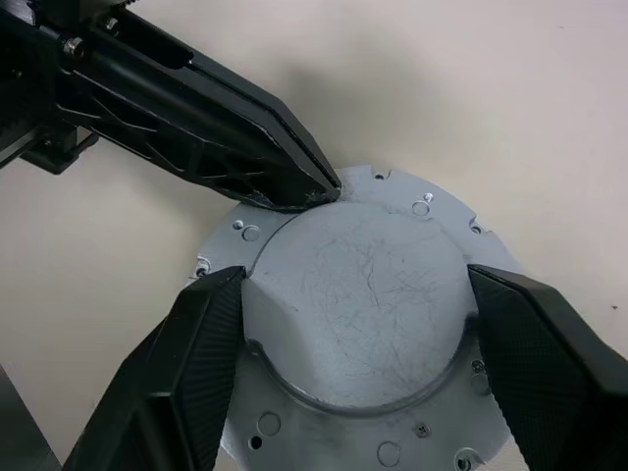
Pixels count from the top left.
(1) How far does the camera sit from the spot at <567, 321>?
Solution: approximately 66 mm
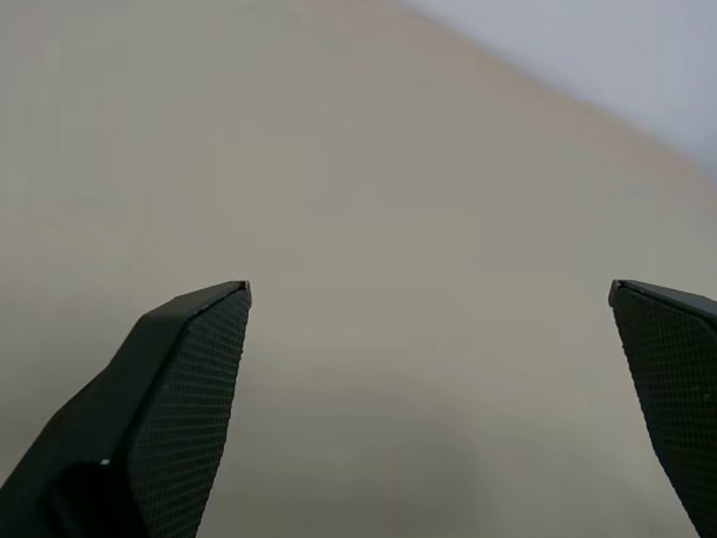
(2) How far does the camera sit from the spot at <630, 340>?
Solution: approximately 93 mm
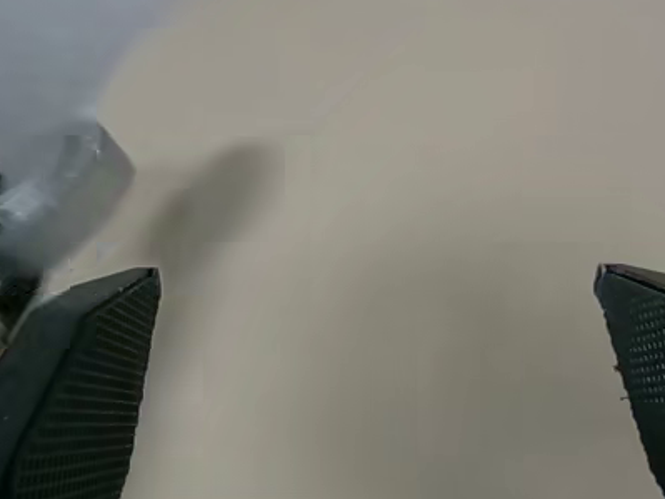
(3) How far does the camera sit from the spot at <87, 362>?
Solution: approximately 71 mm
